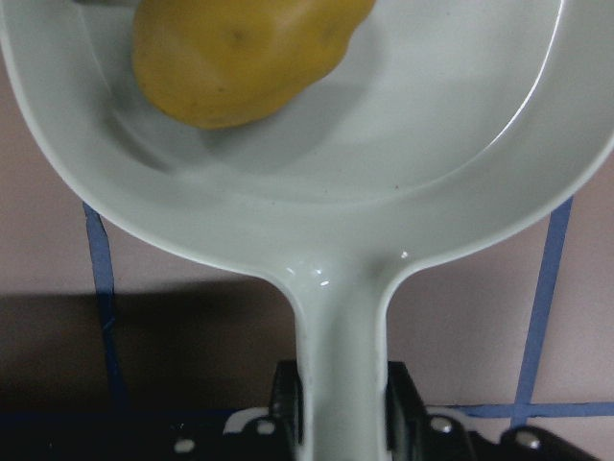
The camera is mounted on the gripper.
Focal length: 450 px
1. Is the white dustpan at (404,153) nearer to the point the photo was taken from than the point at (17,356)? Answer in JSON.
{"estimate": true}
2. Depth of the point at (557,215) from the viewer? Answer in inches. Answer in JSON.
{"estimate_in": 9.2}
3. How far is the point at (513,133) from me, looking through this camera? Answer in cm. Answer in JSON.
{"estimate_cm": 18.2}
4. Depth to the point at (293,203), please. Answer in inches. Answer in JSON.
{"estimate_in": 7.7}
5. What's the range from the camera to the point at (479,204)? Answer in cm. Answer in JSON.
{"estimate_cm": 16.5}
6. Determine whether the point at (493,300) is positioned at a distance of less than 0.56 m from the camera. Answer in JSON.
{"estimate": true}
